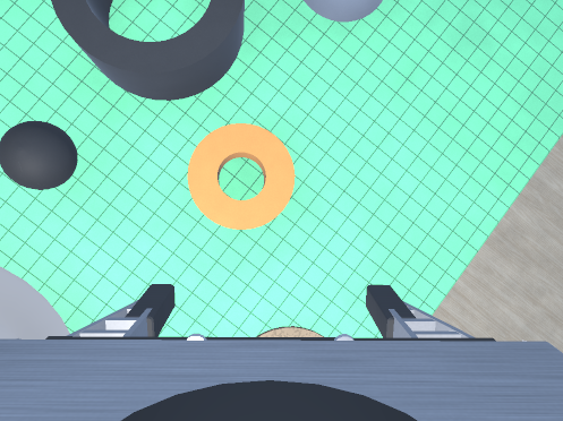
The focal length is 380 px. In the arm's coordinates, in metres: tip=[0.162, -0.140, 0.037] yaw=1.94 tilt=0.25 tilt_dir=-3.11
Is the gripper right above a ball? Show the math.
Ball: at (37, 155)
Spot straight below the gripper: (255, 262)
Error right in the picture ≈ -0.128 m
Error up in the picture ≈ 0.066 m
Picture right, in the arm's axes = (cos(yaw), sin(yaw)) = (cos(1.94), sin(1.94)) = (-0.361, 0.933)
Picture up, in the arm's axes = (-sin(yaw), cos(yaw)) = (-0.933, -0.361)
Move = error right * picture right + error up * picture up = -0.128 * (-0.361, 0.933) + 0.066 * (-0.933, -0.361) = (-0.015, -0.143) m
New position = tip + move = (0.162, -0.140) + (-0.015, -0.143) = (0.147, -0.283) m
Distance to move = sqrt((-0.015)^2 + (-0.143)^2) = 0.144 m
Lined up (within 0.02 m)? 0.144 >= 0.02, so no
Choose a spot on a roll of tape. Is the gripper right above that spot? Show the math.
Roll of tape: at (232, 148)
Spot straight below the gripper: (255, 262)
Error right in the picture ≈ -0.017 m
Error up in the picture ≈ 0.076 m
Picture right, in the arm's axes = (cos(yaw), sin(yaw)) = (cos(1.94), sin(1.94)) = (-0.361, 0.933)
Picture up, in the arm's axes = (-sin(yaw), cos(yaw)) = (-0.933, -0.361)
Move = error right * picture right + error up * picture up = -0.017 * (-0.361, 0.933) + 0.076 * (-0.933, -0.361) = (-0.065, -0.043) m
New position = tip + move = (0.162, -0.140) + (-0.065, -0.043) = (0.097, -0.183) m
Distance to move = sqrt((-0.065)^2 + (-0.043)^2) = 0.078 m
Lined up (within 0.02 m)? 0.078 >= 0.02, so no
